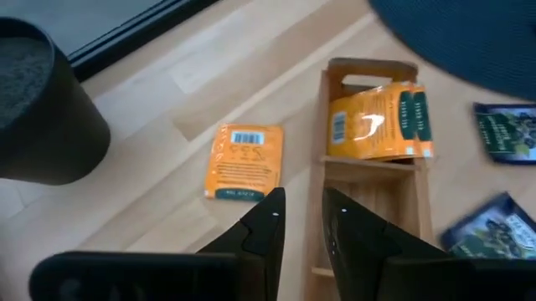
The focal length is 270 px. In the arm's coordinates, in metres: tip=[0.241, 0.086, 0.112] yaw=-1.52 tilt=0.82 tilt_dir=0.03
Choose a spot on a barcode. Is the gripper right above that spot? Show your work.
Barcode: pixel (240, 137)
Spot straight below the gripper: (281, 247)
Gap right in the image ≈ -0.036 m
Gap up in the image ≈ 0.098 m
Image right, in the arm's axes = (cos(yaw), sin(yaw)) = (cos(-1.52), sin(-1.52)) = (0.051, -0.999)
Image up, in the arm's axes = (-sin(yaw), cos(yaw)) = (0.999, 0.051)
Move = gap right × image right + gap up × image up = -0.036 × (0.051, -0.999) + 0.098 × (0.999, 0.051) = (0.096, 0.041) m
Goal = tip + move = (0.241, 0.086) + (0.096, 0.041) = (0.337, 0.127) m
Length of the move = √(0.096² + 0.041²) = 0.104 m
Lined up (within 0.02 m)? 0.104 ≥ 0.02, so no
